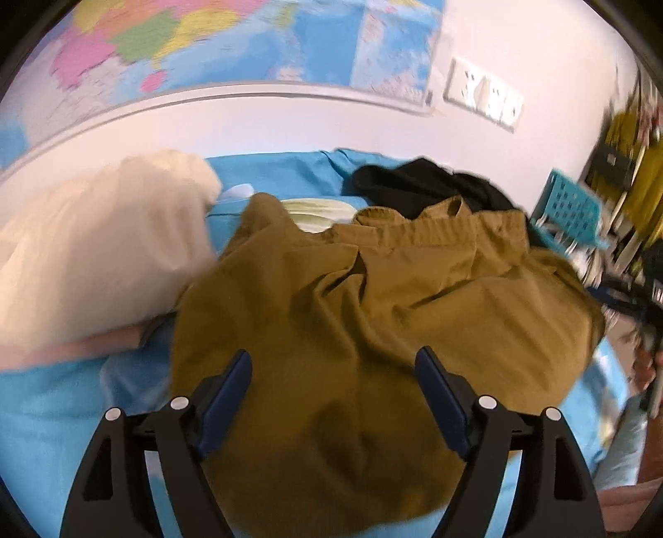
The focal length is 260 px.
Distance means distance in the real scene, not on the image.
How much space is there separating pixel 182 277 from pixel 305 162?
0.26m

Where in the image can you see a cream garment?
[95, 248]

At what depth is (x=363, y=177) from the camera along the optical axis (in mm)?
346

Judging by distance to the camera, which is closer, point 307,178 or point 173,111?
point 173,111

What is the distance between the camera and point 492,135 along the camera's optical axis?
1.306 feet

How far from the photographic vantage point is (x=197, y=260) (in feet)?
0.50

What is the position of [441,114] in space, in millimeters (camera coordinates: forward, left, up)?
(343, -192, 298)

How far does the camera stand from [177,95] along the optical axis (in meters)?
0.21

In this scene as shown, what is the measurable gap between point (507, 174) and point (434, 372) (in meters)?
0.66

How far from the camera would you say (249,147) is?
0.30 metres

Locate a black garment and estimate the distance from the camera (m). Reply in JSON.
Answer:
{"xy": [427, 186], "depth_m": 0.328}

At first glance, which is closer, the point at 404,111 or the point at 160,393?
the point at 160,393

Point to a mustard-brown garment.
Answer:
[373, 315]

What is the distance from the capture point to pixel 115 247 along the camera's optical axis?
11.2 cm

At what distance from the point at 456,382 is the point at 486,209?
0.35m

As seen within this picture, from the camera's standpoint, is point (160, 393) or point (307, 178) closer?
point (160, 393)

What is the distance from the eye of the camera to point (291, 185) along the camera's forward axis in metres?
0.33

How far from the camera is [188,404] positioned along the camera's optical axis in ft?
0.21

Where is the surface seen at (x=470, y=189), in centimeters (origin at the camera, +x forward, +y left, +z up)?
(32.7, -21.1, 14.4)

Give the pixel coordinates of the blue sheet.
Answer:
[45,417]

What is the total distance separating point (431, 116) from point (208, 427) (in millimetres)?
483

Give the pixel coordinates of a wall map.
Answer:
(227, 42)
